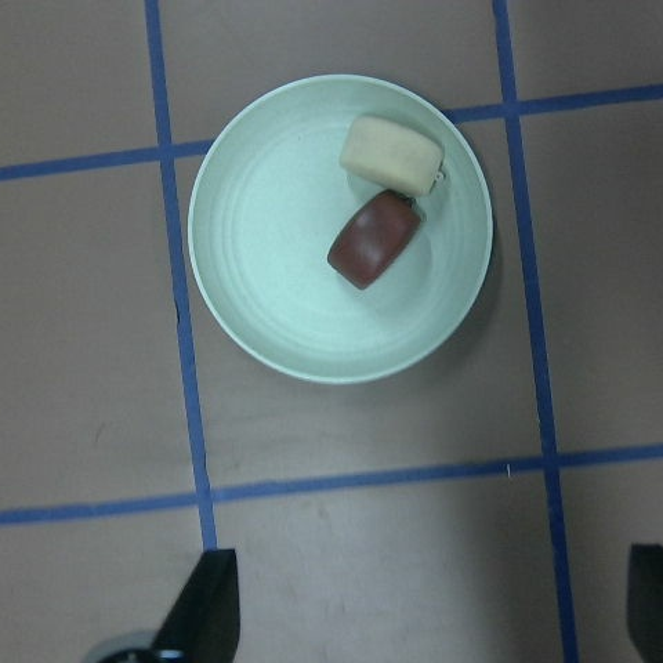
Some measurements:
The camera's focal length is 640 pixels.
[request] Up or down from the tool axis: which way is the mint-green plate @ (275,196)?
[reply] up
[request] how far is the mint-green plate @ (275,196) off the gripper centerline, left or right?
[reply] 0.08 m left
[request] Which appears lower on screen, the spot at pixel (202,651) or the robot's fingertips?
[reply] the spot at pixel (202,651)
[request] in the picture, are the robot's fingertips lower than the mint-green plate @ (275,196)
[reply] yes
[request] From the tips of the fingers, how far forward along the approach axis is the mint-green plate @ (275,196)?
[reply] 0.30 m
